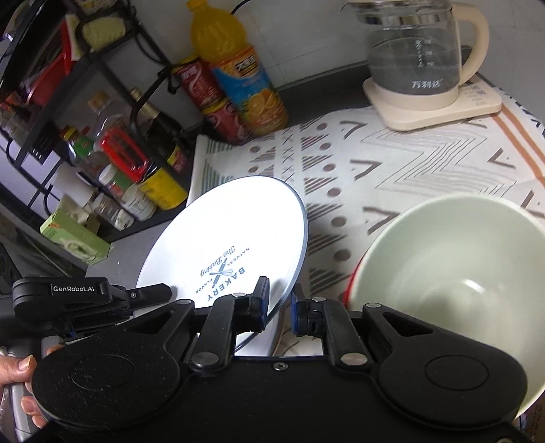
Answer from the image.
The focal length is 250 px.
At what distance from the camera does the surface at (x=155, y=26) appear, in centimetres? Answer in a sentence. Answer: From the lens, the surface at (x=155, y=26) is about 30.7cm away.
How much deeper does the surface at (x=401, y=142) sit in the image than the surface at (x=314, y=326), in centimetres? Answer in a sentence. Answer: The distance from the camera to the surface at (x=401, y=142) exceeds that to the surface at (x=314, y=326) by 21.5cm.
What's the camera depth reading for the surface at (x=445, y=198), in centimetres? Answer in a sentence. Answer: The camera sees the surface at (x=445, y=198) at a depth of 14.3cm.
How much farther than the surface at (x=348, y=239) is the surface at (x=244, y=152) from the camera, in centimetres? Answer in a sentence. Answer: Along the optical axis, the surface at (x=244, y=152) is offset behind the surface at (x=348, y=239) by 16.4cm.
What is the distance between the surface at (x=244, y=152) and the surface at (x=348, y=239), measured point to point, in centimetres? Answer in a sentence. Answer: Taking depth into account, the surface at (x=244, y=152) and the surface at (x=348, y=239) are 25.8cm apart.
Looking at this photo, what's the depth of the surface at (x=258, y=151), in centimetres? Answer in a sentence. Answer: By my estimate, the surface at (x=258, y=151) is 42.4cm from the camera.
